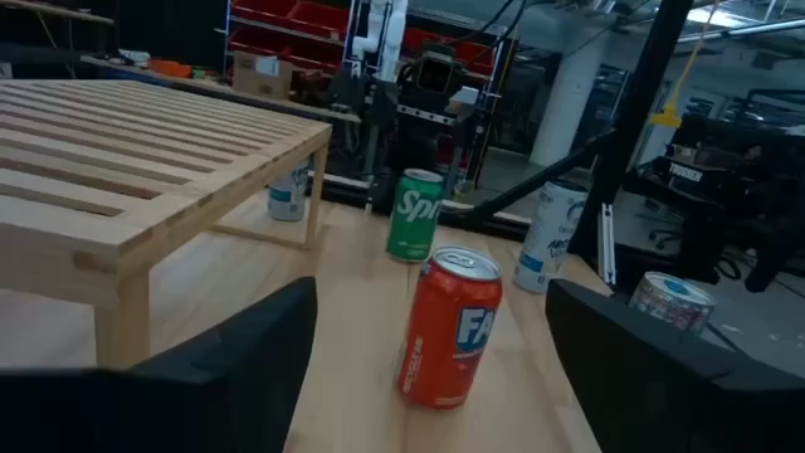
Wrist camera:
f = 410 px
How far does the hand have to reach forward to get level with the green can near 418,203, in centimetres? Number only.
42.8
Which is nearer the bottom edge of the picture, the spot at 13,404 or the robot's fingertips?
The spot at 13,404.
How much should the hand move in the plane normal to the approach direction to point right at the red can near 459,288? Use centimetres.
2.8 to the right / 8.1 down
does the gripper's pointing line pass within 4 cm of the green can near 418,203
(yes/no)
No.
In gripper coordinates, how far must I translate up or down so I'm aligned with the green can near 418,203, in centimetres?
9.6 down
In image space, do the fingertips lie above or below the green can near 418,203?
Below.
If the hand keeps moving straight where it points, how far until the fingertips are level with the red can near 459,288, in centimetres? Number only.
16.0
